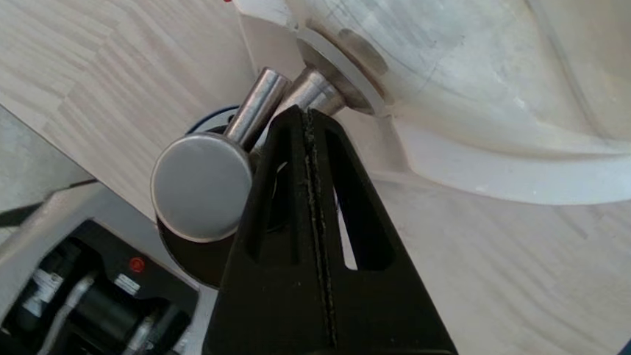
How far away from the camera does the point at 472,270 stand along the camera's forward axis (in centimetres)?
38.6

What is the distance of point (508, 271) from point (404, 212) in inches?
3.56

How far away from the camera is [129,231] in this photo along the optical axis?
90.0cm

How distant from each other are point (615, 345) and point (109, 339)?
88.1cm

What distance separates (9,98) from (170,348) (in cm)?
76.8

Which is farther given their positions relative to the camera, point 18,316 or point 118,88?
point 18,316

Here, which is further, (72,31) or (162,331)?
(162,331)

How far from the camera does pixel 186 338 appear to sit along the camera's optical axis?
99.9 centimetres

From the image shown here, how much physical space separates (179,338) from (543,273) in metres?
0.825

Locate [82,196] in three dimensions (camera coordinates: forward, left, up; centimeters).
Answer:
(89.4, 46.5, -3.9)

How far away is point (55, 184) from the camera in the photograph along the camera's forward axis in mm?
1169

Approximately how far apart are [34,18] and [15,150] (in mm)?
966

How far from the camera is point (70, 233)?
2.948 ft

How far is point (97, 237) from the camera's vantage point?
902 millimetres

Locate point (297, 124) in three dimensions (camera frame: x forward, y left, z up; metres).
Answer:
(0.120, 0.005, 0.014)

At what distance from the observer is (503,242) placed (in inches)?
15.20

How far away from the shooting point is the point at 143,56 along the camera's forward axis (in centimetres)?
37.2

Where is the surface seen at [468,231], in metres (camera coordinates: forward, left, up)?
(0.385, -0.117, -0.041)

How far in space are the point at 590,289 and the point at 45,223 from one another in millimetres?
900

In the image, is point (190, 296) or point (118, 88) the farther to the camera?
point (190, 296)

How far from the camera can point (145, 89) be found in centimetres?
37.5
